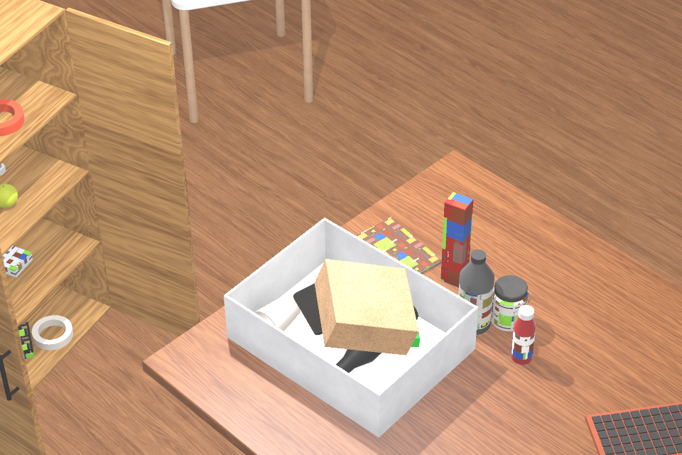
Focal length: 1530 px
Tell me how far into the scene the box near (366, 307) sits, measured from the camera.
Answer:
2.93 m from the camera.
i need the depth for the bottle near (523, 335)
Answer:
About 2.99 m.
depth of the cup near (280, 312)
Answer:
Somewhere near 3.06 m.
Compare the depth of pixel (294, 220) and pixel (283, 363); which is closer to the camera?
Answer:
Pixel (283, 363), I think.
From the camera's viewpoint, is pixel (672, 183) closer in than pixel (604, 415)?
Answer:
nope
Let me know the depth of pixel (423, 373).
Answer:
2.93 m or so.
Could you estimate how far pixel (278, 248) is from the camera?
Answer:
It's about 4.47 m away.
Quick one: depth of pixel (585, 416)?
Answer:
Roughly 2.94 m.
